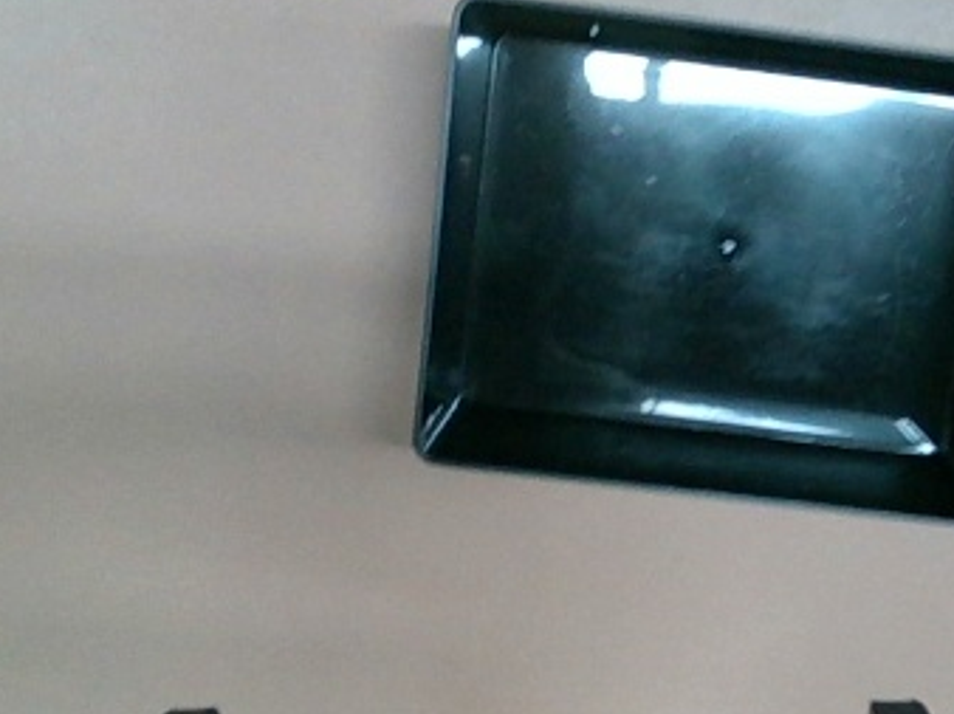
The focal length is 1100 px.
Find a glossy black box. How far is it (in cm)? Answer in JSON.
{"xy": [746, 261], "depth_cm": 65.5}
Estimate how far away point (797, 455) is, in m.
0.65
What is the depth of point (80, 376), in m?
0.67
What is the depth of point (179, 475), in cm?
68.2
